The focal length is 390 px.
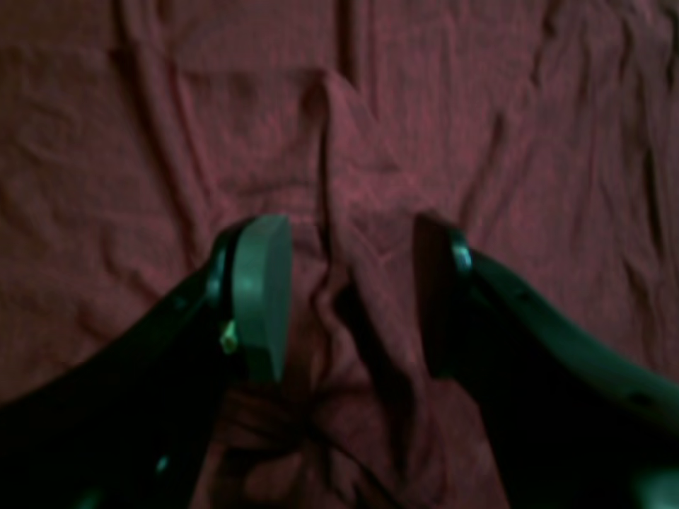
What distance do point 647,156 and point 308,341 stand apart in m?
0.195

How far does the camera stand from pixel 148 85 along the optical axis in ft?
0.556

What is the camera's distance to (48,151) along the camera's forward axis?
0.163m

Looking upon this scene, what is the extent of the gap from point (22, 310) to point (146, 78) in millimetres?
108

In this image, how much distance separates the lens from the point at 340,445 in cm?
15.5

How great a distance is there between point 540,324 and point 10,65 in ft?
0.729

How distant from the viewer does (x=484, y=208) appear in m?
0.179

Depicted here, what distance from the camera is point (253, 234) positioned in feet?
0.292

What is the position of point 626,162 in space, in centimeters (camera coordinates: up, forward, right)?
(4.6, 19.2, 14.5)

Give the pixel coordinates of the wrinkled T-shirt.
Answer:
(70, 176)

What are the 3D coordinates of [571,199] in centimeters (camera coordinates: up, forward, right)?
(2.7, 18.4, 11.2)

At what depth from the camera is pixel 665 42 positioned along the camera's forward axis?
0.663 feet

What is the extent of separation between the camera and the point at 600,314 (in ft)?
0.584

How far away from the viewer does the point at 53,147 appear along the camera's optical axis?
0.163 meters

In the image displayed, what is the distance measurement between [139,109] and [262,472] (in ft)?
0.524
